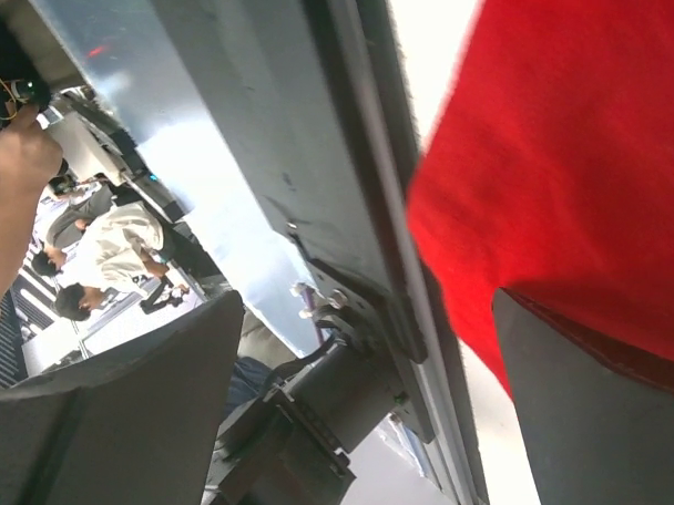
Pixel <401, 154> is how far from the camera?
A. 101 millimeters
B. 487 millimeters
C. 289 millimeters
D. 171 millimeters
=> D
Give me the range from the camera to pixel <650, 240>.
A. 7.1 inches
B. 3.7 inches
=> B
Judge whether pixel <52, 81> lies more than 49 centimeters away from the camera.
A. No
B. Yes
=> B
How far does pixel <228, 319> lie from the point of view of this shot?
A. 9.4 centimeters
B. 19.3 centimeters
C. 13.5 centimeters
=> C
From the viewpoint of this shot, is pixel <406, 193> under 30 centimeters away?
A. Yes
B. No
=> A
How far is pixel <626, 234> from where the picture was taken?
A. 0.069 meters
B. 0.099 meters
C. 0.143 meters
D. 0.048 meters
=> B
